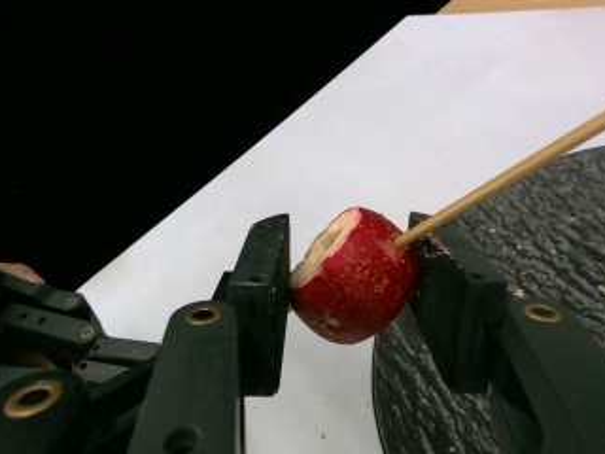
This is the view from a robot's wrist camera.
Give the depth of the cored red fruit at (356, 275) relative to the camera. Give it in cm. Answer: 8.1 cm
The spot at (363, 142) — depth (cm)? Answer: 36.5 cm
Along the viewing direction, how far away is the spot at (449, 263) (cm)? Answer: 7.6 cm
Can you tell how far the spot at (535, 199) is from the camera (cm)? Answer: 20.3 cm
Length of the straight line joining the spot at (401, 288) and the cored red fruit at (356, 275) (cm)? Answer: 1.1 cm
